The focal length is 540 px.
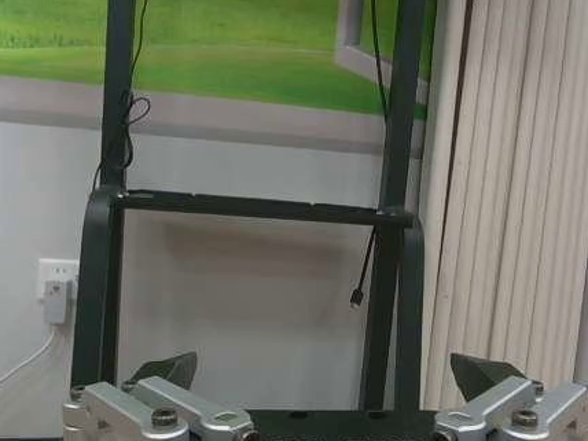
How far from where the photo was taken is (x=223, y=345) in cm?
112.6

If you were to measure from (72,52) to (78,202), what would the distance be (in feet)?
0.912

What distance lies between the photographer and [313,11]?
1093 mm

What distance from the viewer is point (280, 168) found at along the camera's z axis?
3.653ft

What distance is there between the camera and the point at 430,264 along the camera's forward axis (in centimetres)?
105.9

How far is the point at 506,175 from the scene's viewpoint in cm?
106.6

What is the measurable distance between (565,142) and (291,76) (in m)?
0.567

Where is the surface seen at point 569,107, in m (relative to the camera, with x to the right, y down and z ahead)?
(0.551, -0.225, 1.074)

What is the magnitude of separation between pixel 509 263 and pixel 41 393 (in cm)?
97.4

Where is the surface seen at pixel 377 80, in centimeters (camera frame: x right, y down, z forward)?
(17.3, -29.1, 112.9)

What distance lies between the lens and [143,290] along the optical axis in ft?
3.544

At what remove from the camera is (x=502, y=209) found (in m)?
1.073

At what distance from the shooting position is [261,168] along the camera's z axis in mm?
1105

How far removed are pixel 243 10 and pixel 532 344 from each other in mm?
900

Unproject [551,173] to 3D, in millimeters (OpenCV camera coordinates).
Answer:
(520, -94, 1081)

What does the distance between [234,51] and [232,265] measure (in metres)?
0.428

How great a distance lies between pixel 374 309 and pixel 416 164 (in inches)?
13.34

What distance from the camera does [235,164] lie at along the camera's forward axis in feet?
3.589
